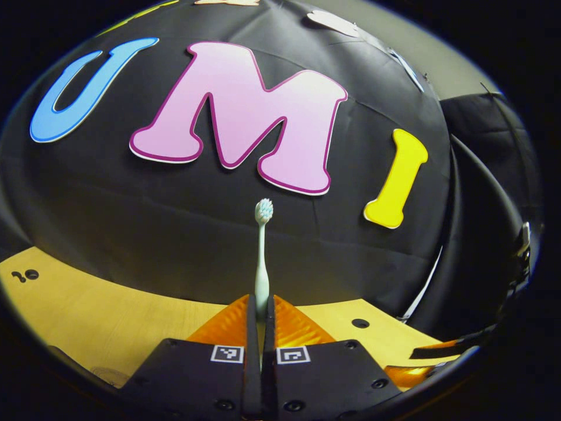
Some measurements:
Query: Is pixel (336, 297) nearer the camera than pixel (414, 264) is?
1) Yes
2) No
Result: 1)
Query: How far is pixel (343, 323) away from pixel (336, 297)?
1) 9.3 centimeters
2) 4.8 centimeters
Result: 1)
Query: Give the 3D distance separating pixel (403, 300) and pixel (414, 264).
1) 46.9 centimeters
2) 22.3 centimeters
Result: 2)
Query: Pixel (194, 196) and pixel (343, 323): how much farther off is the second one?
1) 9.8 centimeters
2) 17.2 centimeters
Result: 1)
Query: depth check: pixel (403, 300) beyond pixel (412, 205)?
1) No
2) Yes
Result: 2)
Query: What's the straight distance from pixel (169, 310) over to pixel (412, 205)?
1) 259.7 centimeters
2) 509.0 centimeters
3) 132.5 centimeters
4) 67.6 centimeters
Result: 4)
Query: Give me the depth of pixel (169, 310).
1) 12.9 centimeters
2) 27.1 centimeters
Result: 2)
